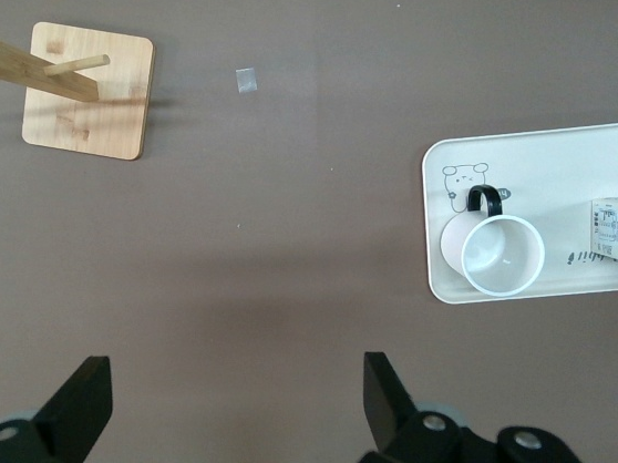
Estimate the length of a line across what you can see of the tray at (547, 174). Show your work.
Actual size ≈ 21.8 cm
Edges: (425, 223), (589, 209)
Size in pixels = sqrt((589 - 425)^2 + (223 - 209)^2) = 165 px
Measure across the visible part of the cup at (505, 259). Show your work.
Actual size ≈ 12.0 cm
Edges: (459, 214), (531, 284)
Size in pixels = sqrt((531 - 459)^2 + (284 - 214)^2) = 100 px
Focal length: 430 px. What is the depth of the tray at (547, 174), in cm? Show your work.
Depth = focal length * actual size / size in pixels = 430 * 21.8 / 165 = 56.8 cm
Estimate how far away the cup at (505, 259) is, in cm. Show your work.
Depth = focal length * actual size / size in pixels = 430 * 12.0 / 100 = 51.6 cm
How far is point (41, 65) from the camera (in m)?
0.426
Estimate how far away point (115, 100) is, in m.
0.562
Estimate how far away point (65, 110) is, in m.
0.566
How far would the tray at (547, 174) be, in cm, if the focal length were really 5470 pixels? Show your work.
Depth = focal length * actual size / size in pixels = 5470 * 21.8 / 165 = 722.7 cm
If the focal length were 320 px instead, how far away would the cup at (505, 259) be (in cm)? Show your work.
Depth = focal length * actual size / size in pixels = 320 * 12.0 / 100 = 38.4 cm
